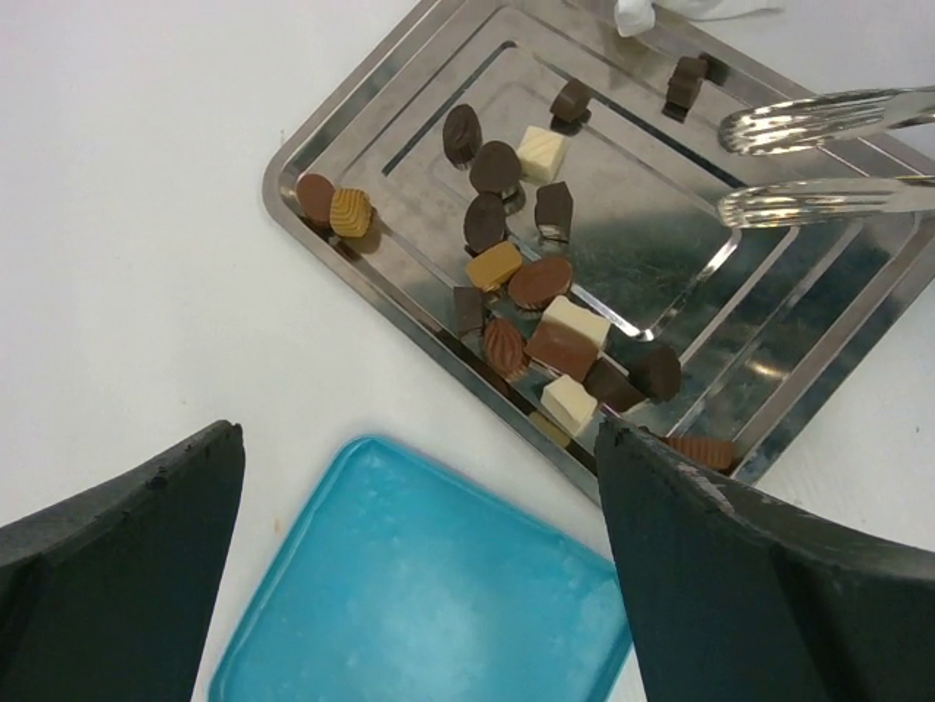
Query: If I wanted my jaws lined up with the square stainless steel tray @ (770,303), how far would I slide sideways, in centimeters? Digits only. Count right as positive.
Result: 19.1
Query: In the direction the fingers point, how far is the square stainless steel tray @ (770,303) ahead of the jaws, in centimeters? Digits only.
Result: 15.7
